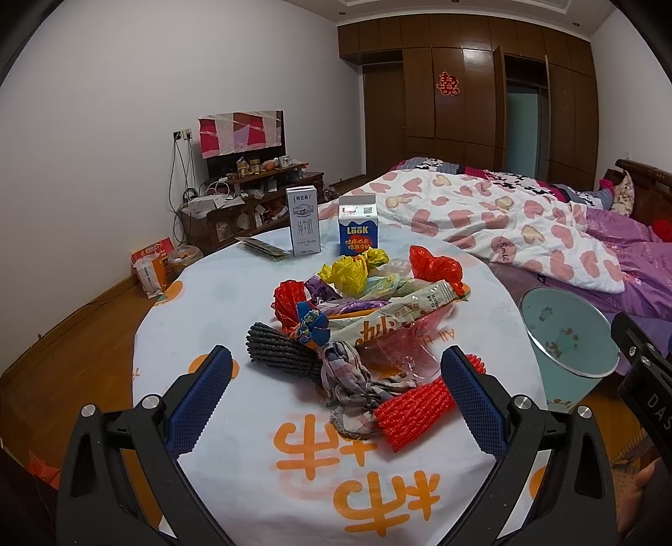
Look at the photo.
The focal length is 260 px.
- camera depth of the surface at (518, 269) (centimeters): 72
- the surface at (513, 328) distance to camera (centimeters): 28
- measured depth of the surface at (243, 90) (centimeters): 190
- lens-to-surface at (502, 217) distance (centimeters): 81
